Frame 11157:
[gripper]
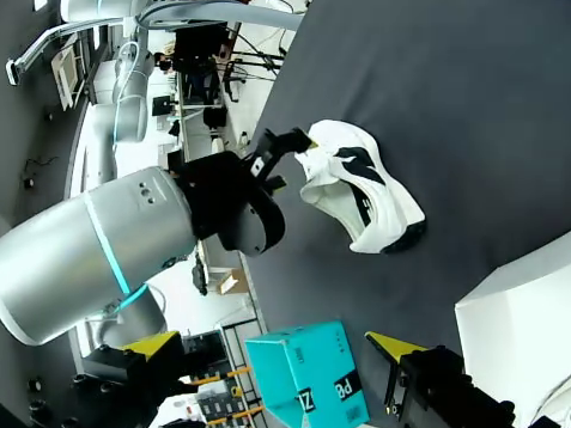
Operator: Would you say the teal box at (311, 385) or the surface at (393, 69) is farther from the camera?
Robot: Of the teal box at (311, 385) and the surface at (393, 69), the one farther from the camera is the teal box at (311, 385).
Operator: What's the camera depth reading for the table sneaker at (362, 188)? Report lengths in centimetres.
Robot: Measured from the camera, the table sneaker at (362, 188) is 34.8 centimeters away.
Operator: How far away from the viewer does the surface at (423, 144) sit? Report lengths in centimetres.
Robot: The range from the camera to the surface at (423, 144) is 32.5 centimeters.
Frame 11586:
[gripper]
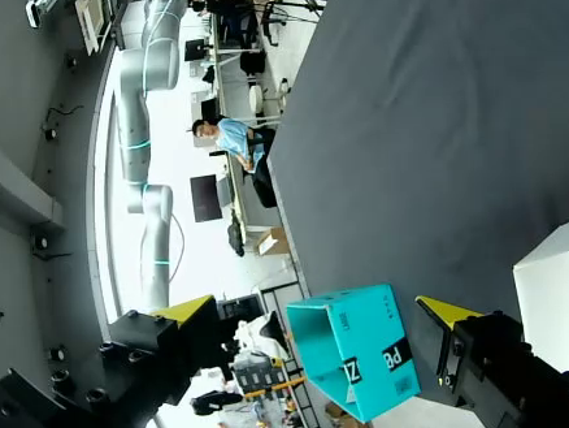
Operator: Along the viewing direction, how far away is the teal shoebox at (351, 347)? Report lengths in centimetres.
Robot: Along the camera's viewing axis, the teal shoebox at (351, 347) is 48.9 centimeters out.
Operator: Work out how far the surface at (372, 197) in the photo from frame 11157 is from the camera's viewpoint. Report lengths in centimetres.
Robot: In camera coordinates, the surface at (372, 197) in the photo from frame 11157 has a depth of 33.7 centimeters.
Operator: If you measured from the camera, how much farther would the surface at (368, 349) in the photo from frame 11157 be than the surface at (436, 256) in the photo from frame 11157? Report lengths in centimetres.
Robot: The distance from the camera to the surface at (368, 349) in the photo from frame 11157 minus the distance to the surface at (436, 256) in the photo from frame 11157 comes out to 14.1 centimeters.
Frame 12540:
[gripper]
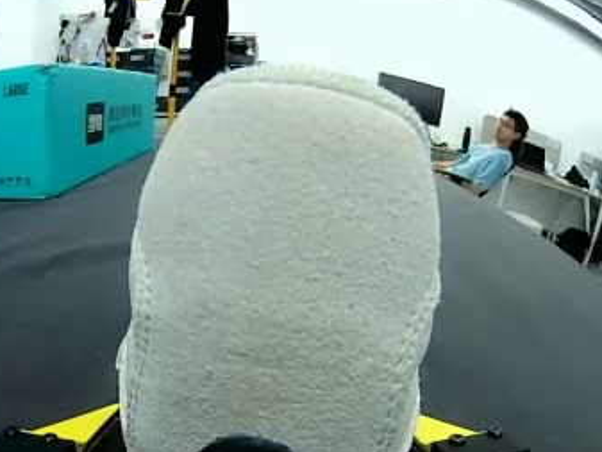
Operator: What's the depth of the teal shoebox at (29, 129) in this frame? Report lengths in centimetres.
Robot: Measured from the camera, the teal shoebox at (29, 129) is 32.3 centimeters away.
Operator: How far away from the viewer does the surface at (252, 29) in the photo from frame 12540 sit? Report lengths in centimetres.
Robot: Relative to the camera, the surface at (252, 29) in the photo from frame 12540 sits at a depth of 285.8 centimeters.
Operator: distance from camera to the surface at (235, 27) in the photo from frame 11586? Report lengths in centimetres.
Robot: The range from the camera to the surface at (235, 27) in the photo from frame 11586 is 277.7 centimeters.
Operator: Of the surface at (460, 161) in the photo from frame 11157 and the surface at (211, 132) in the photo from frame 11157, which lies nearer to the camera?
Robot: Of the surface at (460, 161) in the photo from frame 11157 and the surface at (211, 132) in the photo from frame 11157, the one in front from the camera's view is the surface at (460, 161) in the photo from frame 11157.
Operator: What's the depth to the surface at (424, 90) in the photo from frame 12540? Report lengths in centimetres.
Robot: The depth at the surface at (424, 90) in the photo from frame 12540 is 301.4 centimeters.
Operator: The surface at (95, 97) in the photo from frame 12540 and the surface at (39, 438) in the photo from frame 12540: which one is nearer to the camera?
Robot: Looking at the surface at (95, 97) in the photo from frame 12540 and the surface at (39, 438) in the photo from frame 12540, what sits nearer the lens is the surface at (39, 438) in the photo from frame 12540.
